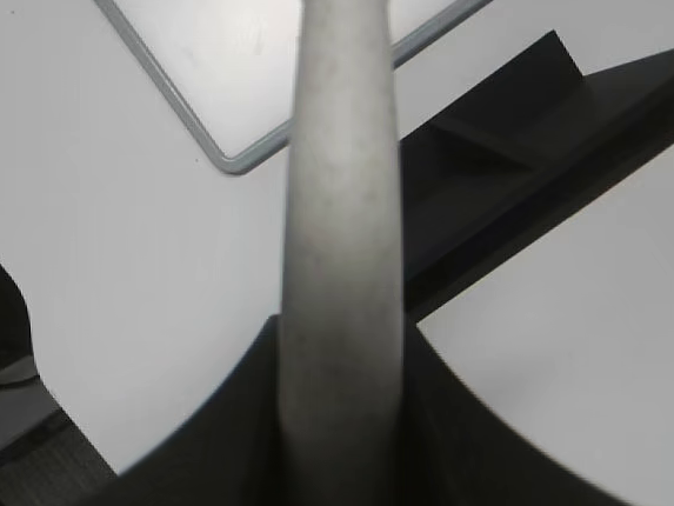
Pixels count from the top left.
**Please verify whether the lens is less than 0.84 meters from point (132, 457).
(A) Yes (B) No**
A

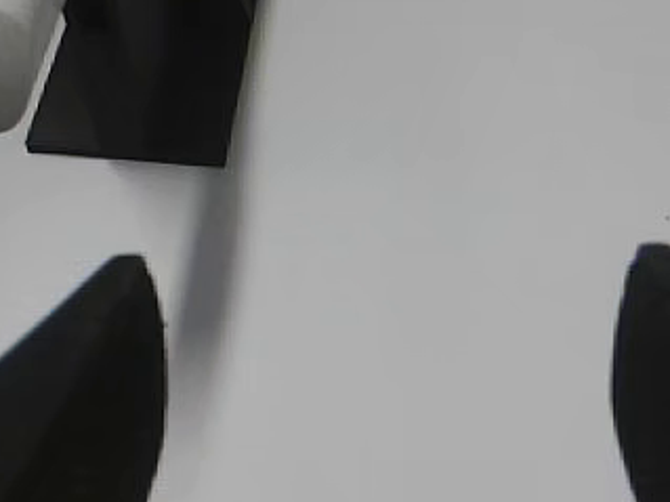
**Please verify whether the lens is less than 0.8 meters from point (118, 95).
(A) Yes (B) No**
A

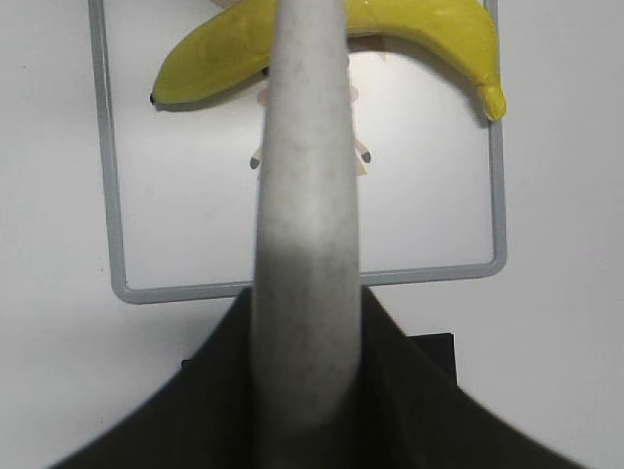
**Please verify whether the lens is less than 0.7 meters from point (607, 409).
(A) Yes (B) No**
A

